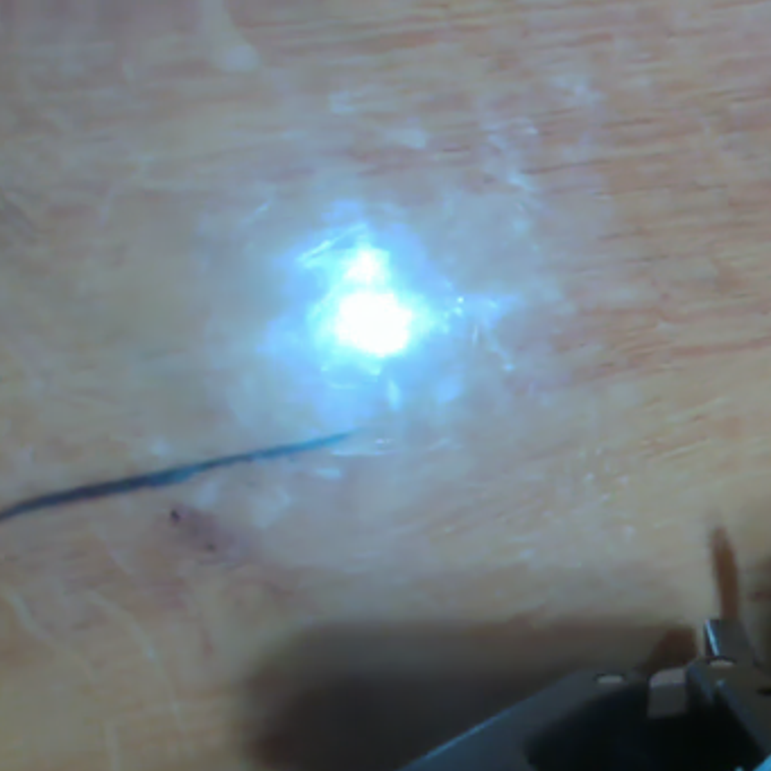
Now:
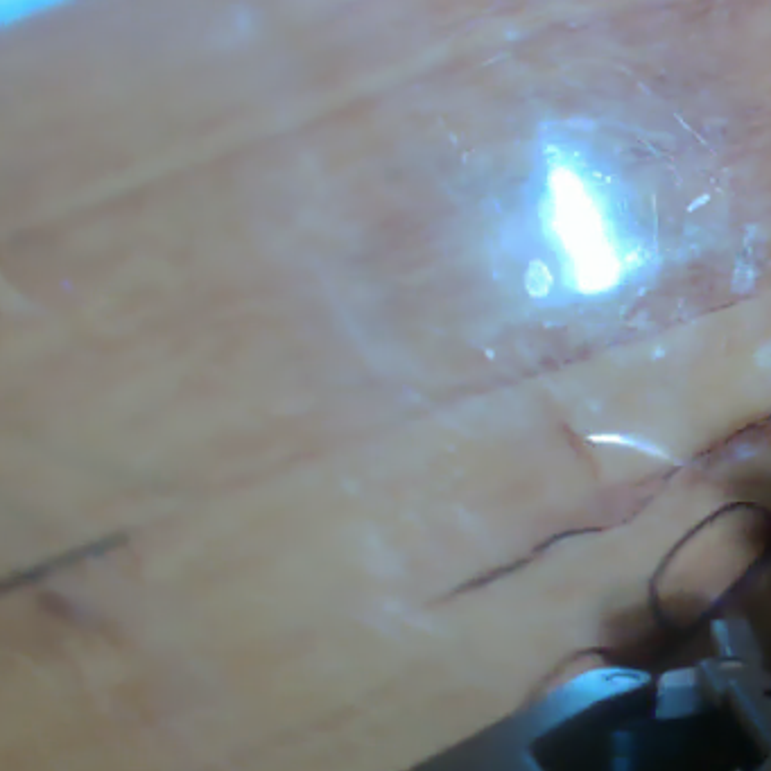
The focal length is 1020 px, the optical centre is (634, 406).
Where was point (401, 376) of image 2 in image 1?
[766, 283]
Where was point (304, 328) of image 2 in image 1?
[653, 196]
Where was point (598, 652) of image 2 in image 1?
out of view
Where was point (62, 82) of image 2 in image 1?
out of view
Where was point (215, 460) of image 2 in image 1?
[501, 350]
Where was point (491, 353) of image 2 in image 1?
out of view
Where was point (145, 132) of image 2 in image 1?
out of view
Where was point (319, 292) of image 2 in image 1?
[681, 153]
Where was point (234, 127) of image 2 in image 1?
out of view
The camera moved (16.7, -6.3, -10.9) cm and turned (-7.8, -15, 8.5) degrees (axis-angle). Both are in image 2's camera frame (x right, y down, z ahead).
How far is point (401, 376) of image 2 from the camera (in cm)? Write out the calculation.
Match in image 1: (766, 283)
Lens distortion: small
Without the rotation = (766, 283) rotated by (7.8, 15, -8.5) degrees = (1028, 83)
Shift in x = 1028 - 401 = 627 px
Pixels from centre = 1028 - 634 = 394 px
Depth = (focal length · move right - pixels from centre · move ahead) / shift = (1020 · 16.7 - 394 · (-10.9)) / 627 = (17034 - (-4294.6)) / 627 = 21328.6 / 627 = 34.0 cm
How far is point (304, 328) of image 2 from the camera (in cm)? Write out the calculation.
Match in image 1: (653, 196)
Lens distortion: small
Without the rotation = (653, 196) rotated by (7.8, 15, -8.5) degrees = (888, 14)
Shift in x = 888 - 304 = 584 px
Pixels from centre = 888 - 634 = 254 px
Depth = (focal length · move right - pixels from centre · move ahead) / shift = (1020 · 16.7 - 254 · (-10.9)) / 584 = (17034 - (-2768.6)) / 584 = 19802.6 / 584 = 33.9 cm
